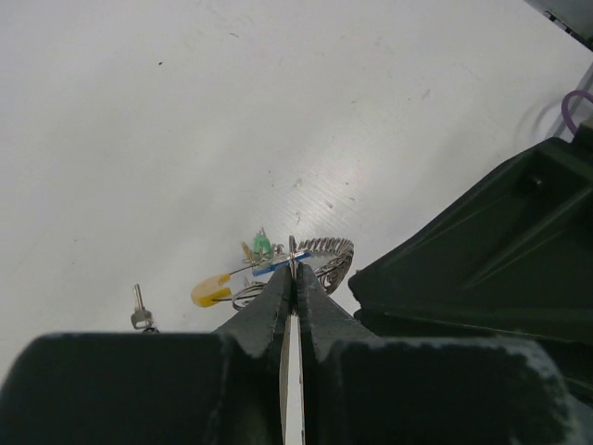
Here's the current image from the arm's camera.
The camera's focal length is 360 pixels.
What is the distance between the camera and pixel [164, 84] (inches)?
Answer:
Roughly 17.8 inches from the viewpoint.
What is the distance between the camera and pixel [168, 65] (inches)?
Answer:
Roughly 17.9 inches from the viewpoint.
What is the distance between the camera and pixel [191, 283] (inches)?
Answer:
Roughly 17.2 inches from the viewpoint.
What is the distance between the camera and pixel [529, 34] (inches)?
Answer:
Roughly 19.8 inches from the viewpoint.
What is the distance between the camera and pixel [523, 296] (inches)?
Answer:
Roughly 4.3 inches from the viewpoint.
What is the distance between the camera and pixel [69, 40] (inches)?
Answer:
Roughly 17.5 inches from the viewpoint.
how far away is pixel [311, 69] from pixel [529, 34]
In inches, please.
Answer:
It's about 12.4 inches.
